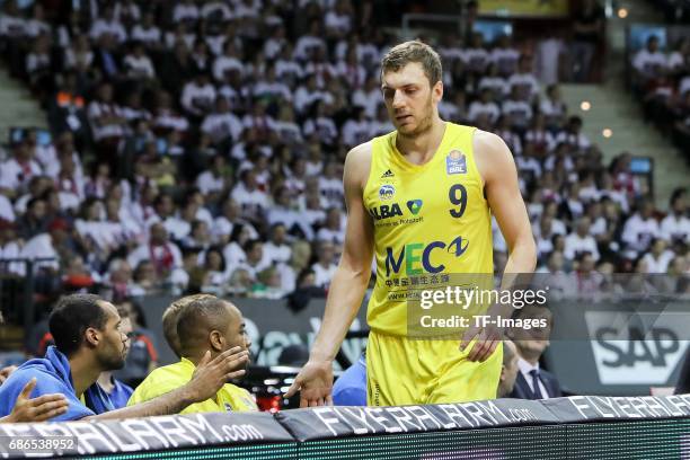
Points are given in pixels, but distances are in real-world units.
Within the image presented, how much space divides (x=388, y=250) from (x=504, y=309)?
0.61m

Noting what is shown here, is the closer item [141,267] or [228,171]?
[141,267]

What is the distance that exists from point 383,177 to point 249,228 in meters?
12.1

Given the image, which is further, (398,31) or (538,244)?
(398,31)

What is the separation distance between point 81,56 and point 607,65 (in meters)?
11.7

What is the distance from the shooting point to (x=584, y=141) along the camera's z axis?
24359 millimetres

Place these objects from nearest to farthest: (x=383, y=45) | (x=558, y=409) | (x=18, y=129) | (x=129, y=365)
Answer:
1. (x=558, y=409)
2. (x=129, y=365)
3. (x=18, y=129)
4. (x=383, y=45)

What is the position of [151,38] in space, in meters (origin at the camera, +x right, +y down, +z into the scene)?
(-3.06, -3.03, 21.72)

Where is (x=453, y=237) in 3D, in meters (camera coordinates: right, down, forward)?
(0.47, 0.03, 5.91)

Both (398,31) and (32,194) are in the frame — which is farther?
(398,31)

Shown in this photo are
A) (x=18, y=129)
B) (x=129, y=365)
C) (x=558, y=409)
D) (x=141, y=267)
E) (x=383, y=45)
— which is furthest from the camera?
(x=383, y=45)

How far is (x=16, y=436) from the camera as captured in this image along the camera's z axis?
12.8 feet

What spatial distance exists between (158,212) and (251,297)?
346cm

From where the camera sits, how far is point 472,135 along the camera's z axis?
6.01m

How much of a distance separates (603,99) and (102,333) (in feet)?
72.4

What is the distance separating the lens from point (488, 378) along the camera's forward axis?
19.5 ft

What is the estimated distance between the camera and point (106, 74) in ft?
67.8

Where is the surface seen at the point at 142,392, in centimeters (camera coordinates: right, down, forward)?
(-96, 77, 650)

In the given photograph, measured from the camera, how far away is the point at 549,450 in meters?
5.05

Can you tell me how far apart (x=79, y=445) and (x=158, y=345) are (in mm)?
9733

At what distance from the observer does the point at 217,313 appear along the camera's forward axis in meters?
6.66

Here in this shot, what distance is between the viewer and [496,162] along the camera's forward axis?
19.4 ft

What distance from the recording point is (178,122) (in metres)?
20.6
